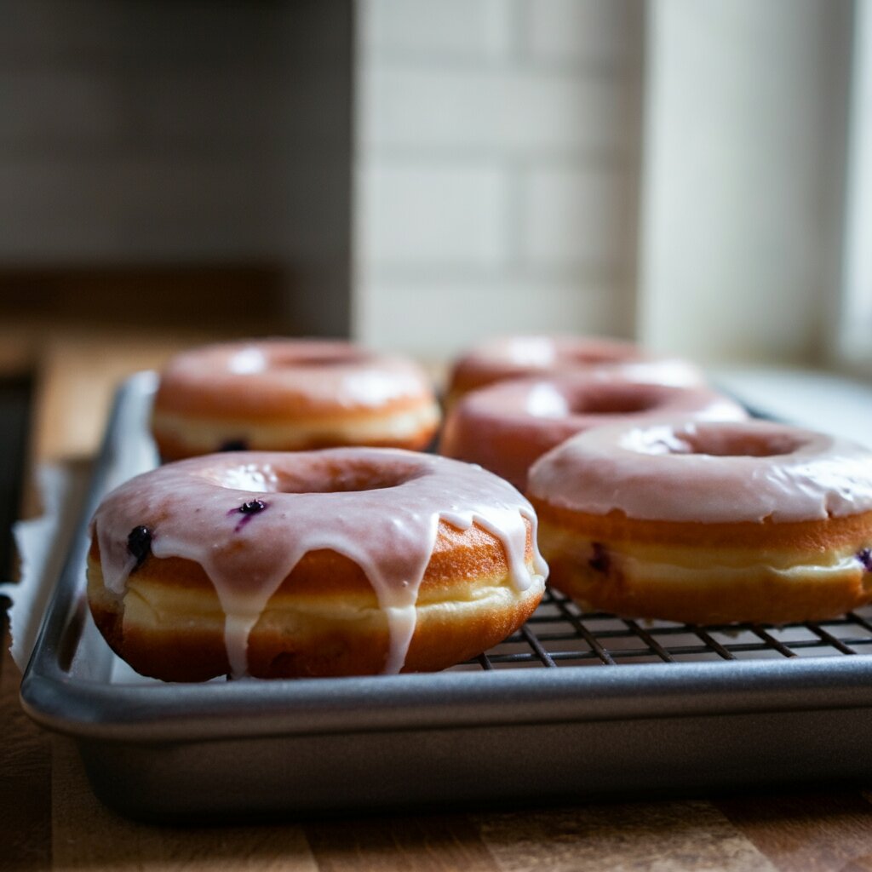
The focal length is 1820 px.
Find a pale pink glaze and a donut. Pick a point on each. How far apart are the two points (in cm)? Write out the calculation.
Pale pink glaze: at (309, 524), depth ≈ 35.2 cm
Donut: at (311, 564), depth ≈ 34.8 cm
Offset across the image ≈ 0.7 cm
Depth offset = 35.2 - 34.8 = 0.4 cm
Distance = √(offset across the image² + depth offset²) = √(0.7² + 0.4²) = 0.8 cm
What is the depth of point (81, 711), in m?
0.310
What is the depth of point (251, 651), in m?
0.348
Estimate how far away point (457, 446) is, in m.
0.506
